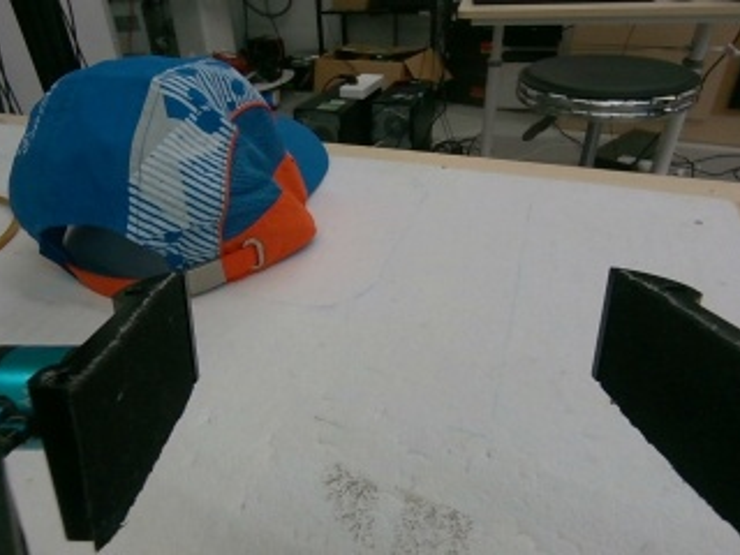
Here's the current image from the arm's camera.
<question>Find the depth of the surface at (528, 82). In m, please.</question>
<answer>About 0.953 metres from the camera.</answer>
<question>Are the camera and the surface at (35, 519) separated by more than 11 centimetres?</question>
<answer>Yes.</answer>
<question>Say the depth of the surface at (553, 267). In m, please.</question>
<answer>I'd say 0.284 metres.</answer>
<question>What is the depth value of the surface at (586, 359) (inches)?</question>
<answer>Roughly 8.8 inches.</answer>
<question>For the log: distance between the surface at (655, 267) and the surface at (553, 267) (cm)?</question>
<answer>It comes to 5.4 centimetres.</answer>
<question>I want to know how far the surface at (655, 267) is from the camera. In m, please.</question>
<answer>0.282 metres.</answer>
